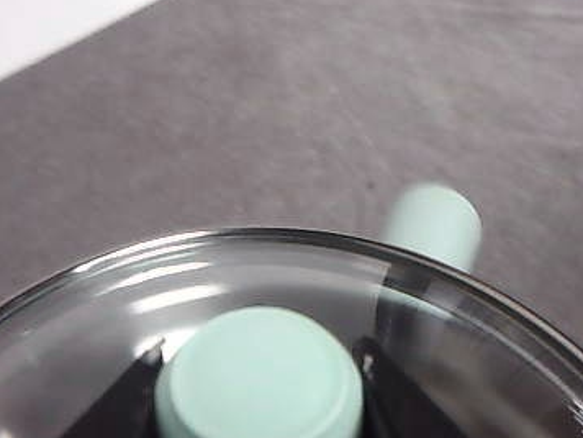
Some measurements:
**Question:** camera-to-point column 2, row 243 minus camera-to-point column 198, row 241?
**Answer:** By about 0.243 meters.

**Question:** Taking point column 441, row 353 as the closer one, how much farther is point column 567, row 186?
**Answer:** Roughly 0.314 meters farther from the camera.

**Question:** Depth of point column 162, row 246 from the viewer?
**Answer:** The depth is 0.164 meters.

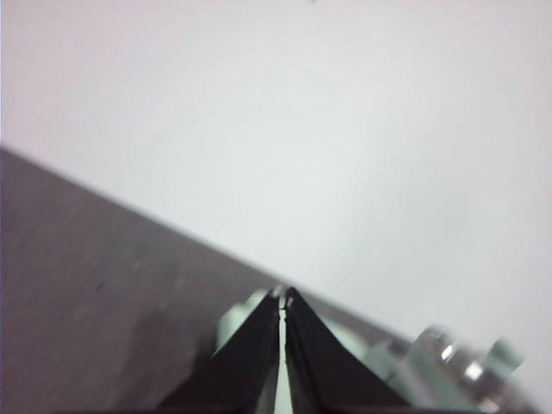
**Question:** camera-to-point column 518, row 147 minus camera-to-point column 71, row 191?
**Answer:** By about 0.185 meters.

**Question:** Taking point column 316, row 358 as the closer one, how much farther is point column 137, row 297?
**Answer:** Roughly 0.394 meters farther from the camera.

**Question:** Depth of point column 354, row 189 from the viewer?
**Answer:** The depth is 0.791 meters.

